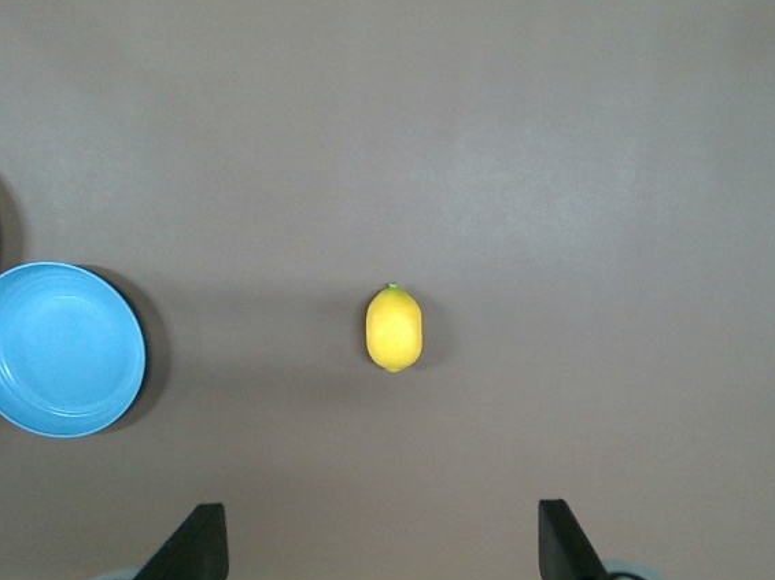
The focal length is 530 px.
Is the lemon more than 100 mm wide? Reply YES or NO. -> NO
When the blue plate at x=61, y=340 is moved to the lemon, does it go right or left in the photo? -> right
